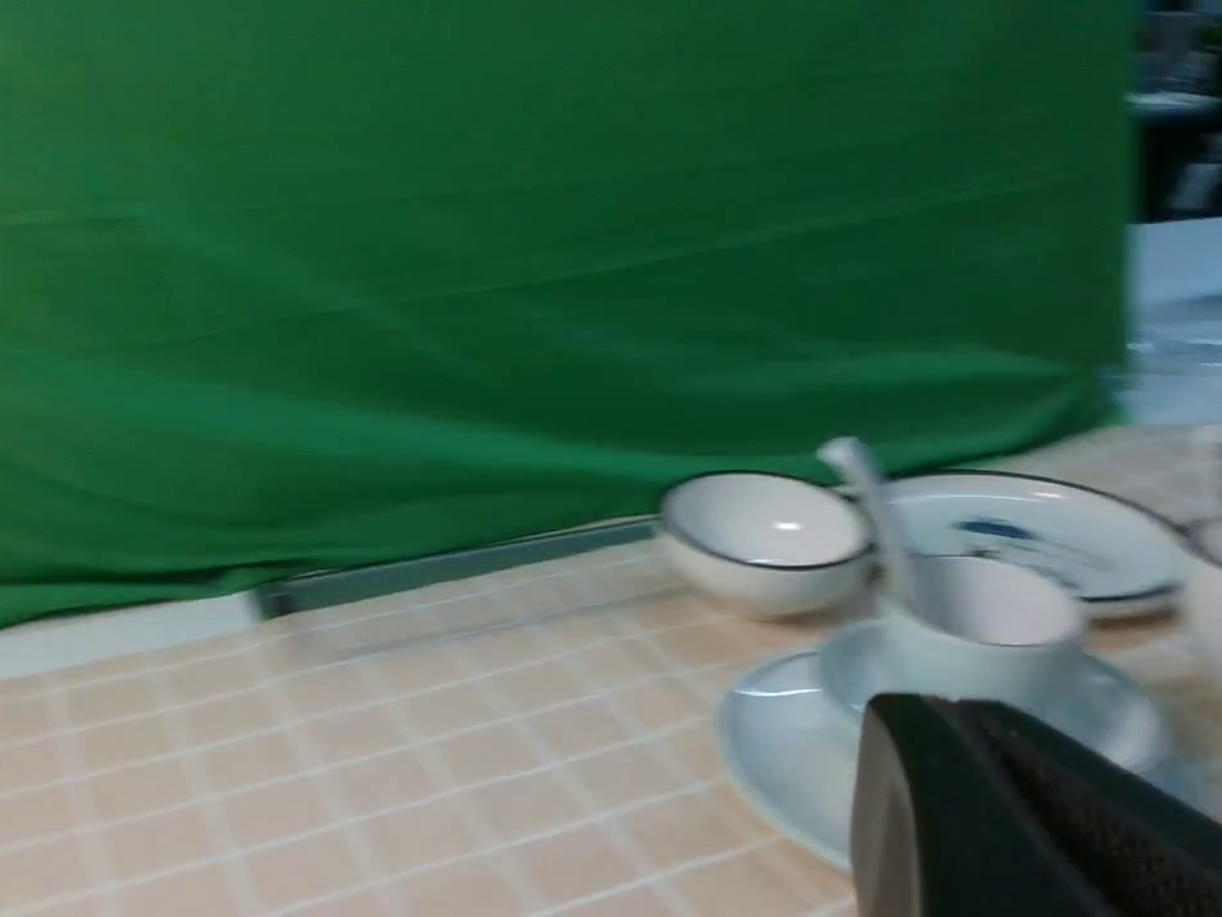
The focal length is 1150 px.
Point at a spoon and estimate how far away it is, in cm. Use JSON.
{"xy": [848, 456], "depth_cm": 48.2}
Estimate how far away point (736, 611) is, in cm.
61.1
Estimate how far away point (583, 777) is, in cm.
48.4
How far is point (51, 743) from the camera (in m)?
0.508
